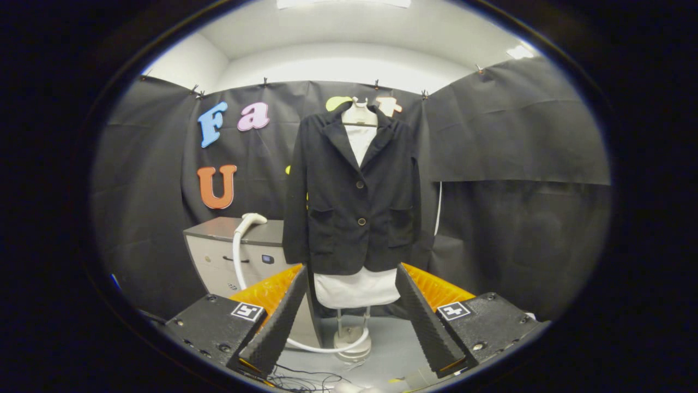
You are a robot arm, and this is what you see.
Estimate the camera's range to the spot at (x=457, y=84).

Close to 714 mm.

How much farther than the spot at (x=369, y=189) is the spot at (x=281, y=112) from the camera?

The spot at (x=281, y=112) is 344 mm farther back.

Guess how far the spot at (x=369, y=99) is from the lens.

I'd estimate 1024 mm.

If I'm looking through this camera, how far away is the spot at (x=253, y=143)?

The camera is 887 mm from the spot at (x=253, y=143).

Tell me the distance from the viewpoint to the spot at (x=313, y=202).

531 mm or so.

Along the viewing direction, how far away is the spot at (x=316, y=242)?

526 mm from the camera.

